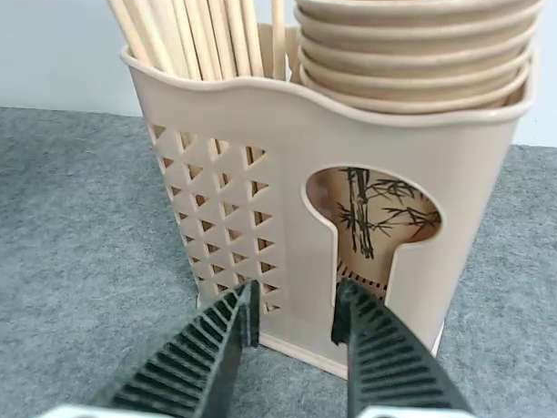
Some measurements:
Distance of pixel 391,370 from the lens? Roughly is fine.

9 centimeters

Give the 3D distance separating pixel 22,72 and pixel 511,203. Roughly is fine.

54 centimeters

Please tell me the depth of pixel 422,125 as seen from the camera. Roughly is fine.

11 centimeters

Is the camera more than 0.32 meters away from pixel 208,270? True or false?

False

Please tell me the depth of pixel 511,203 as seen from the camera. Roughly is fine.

33 centimeters

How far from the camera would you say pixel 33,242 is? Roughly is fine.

32 centimeters

